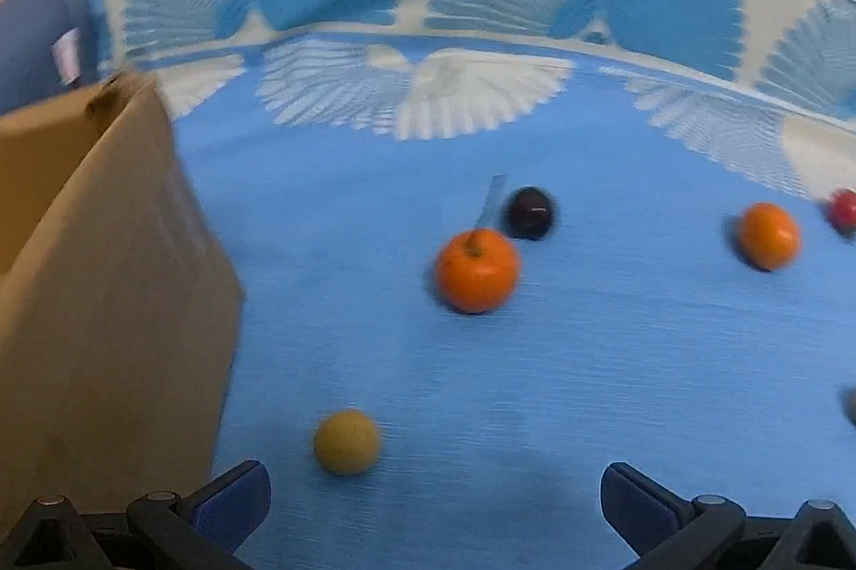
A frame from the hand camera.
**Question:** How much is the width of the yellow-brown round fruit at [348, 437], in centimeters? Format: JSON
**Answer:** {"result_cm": 2.7}

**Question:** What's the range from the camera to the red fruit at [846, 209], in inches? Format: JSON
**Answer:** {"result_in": 10.1}

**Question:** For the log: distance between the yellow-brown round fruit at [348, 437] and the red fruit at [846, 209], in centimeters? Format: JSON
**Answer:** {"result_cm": 34.4}

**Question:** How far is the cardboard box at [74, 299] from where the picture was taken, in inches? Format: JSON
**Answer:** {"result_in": 4.5}

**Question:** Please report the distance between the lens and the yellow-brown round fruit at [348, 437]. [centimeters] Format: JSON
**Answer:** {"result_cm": 19.3}

